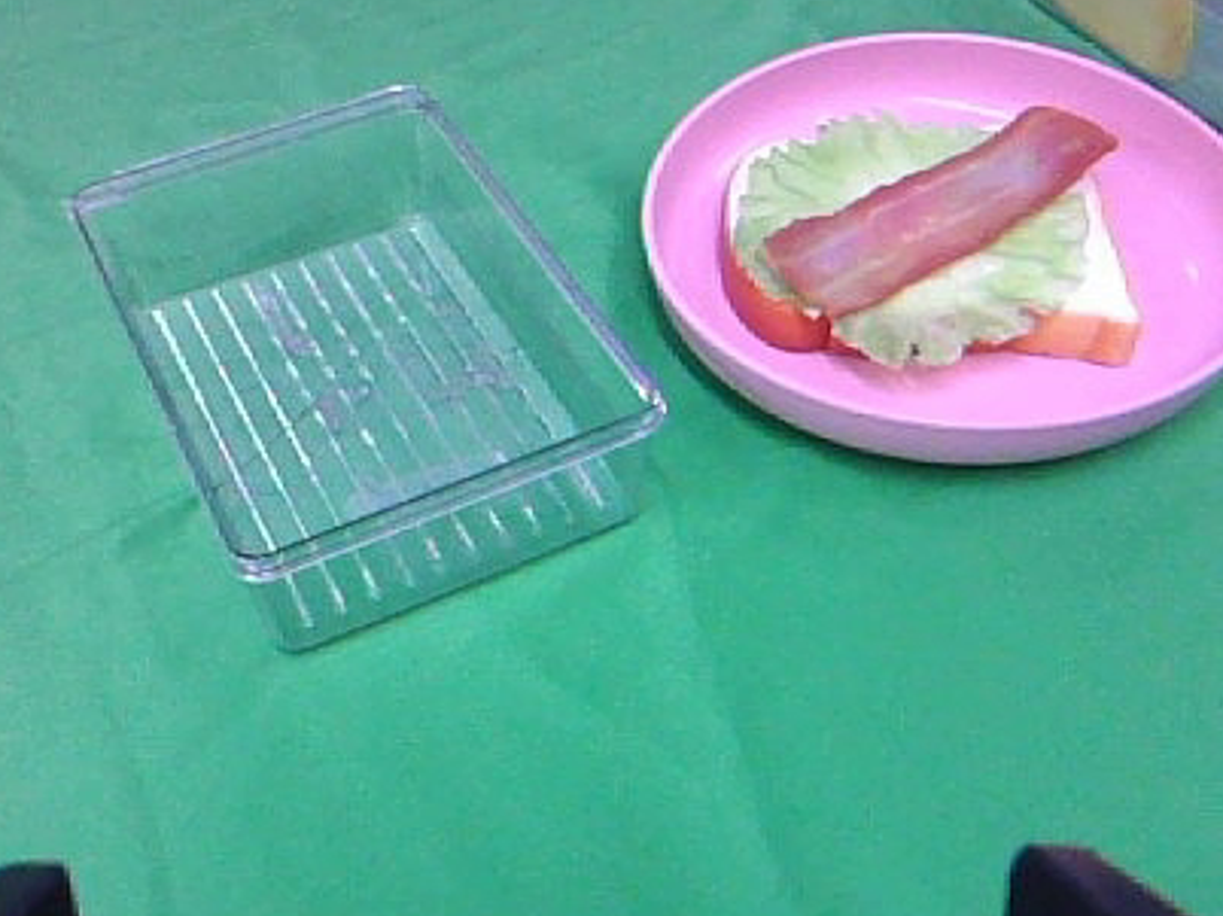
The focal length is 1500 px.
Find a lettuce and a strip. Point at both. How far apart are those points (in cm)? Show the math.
Lettuce: pixel (990, 296), depth: about 49.4 cm
Strip: pixel (917, 223), depth: about 50.7 cm
Gap across the image: about 3.4 cm
Depth gap = 50.7 - 49.4 = 1.3 cm
Total distance = sqrt(gap across the image^2 + depth gap^2) = sqrt(3.4^2 + 1.3^2) = 3.6 cm
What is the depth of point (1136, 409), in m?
0.45
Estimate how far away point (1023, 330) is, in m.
0.49
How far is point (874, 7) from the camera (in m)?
0.65
